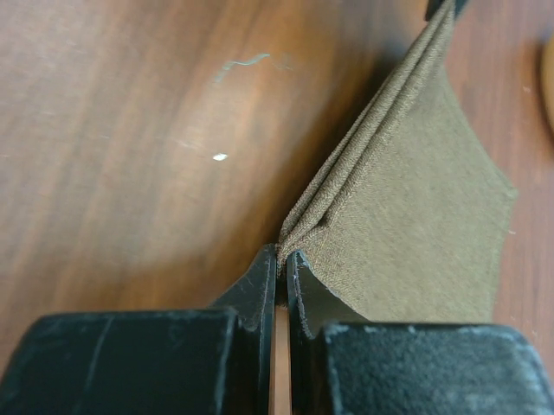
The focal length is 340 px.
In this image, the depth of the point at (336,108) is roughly 8.5 in.
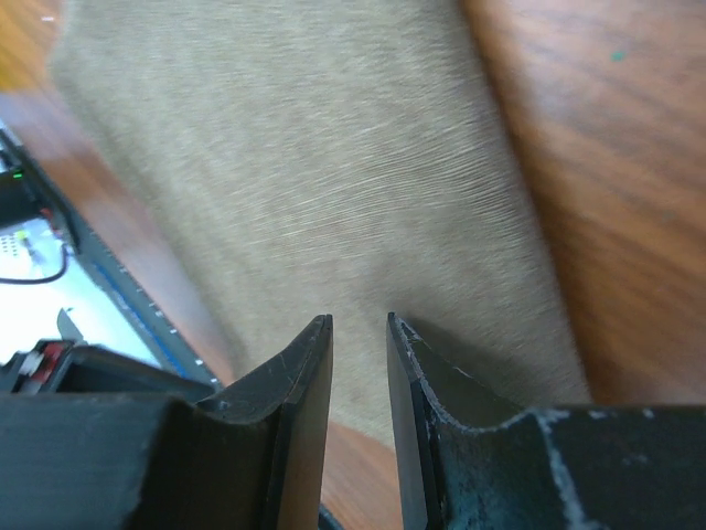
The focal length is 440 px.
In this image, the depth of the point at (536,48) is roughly 3.5 in.
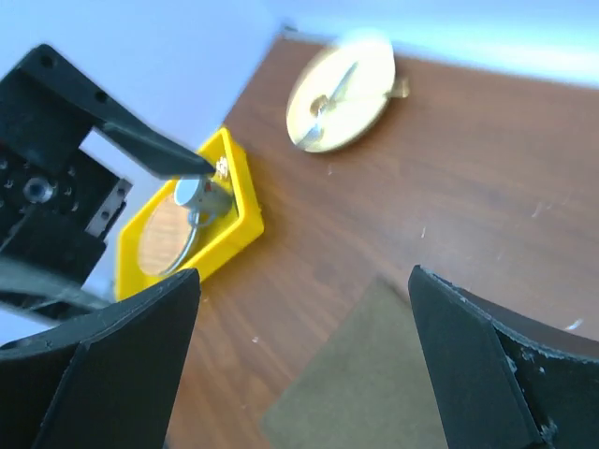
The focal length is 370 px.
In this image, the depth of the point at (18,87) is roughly 8.2 in.
